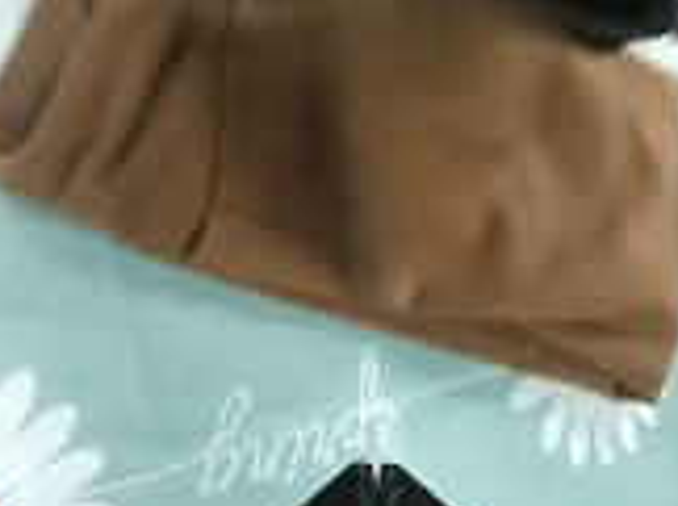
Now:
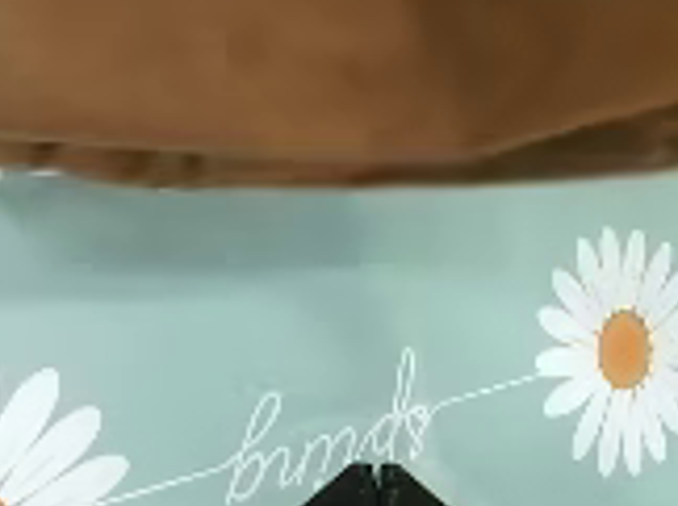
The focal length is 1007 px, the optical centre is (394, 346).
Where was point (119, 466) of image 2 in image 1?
[95, 461]
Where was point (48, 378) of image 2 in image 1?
[23, 380]
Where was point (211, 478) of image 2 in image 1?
[184, 471]
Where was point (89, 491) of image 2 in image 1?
[68, 484]
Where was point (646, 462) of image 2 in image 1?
[618, 452]
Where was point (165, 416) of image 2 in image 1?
[137, 413]
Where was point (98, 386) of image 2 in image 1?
[72, 387]
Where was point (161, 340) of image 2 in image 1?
[130, 343]
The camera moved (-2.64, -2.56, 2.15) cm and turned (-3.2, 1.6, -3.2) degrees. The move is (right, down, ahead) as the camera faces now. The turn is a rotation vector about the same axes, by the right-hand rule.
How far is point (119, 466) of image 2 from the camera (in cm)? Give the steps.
In image 1: (95, 461)
Lens distortion: small
With the camera's turn undone = (95, 461) rotated by (3.2, -1.6, 3.2) degrees = (61, 387)
Shift in y = 387 − 466 = -79 px
Pixels from centre = 387 − 346 = 41 px
Depth = (focal length × move down − pixels from centre × move ahead) ÷ shift = (1007 × (-2.56) − 41 × 2.15) ÷ (-79) = (-2577.92 − 88.15) ÷ (-79) = -2666.07 ÷ (-79) = 33.7 cm
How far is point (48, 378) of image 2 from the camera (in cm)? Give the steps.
In image 1: (23, 380)
Lens distortion: small
With the camera's turn undone = (23, 380) rotated by (3.2, -1.6, 3.2) degrees = (-9, 302)
Shift in y = 302 − 378 = -76 px
Pixels from centre = 302 − 346 = -44 px
Depth = (focal length × move down − pixels from centre × move ahead) ÷ shift = (1007 × (-2.56) − (-44) × 2.15) ÷ (-76) = (-2577.92 − (-94.6)) ÷ (-76) = -2483.32 ÷ (-76) = 32.7 cm
